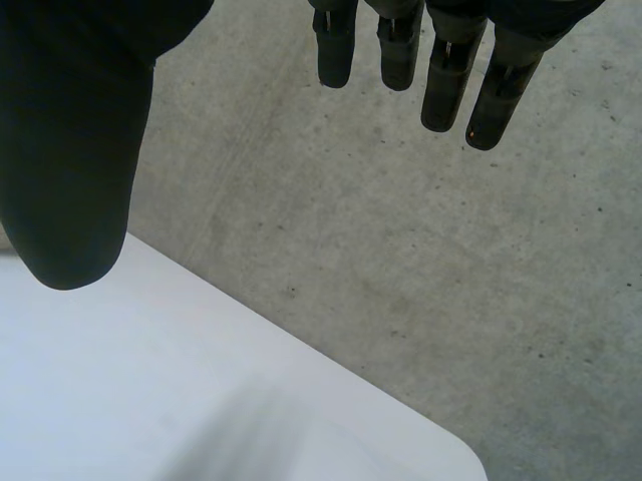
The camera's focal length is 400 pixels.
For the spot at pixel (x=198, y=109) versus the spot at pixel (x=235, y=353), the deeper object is the spot at pixel (x=198, y=109).
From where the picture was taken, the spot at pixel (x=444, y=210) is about 0.677 m away.
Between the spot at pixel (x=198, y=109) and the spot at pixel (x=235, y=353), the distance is 0.445 m.
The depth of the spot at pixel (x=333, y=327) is 0.740 m.
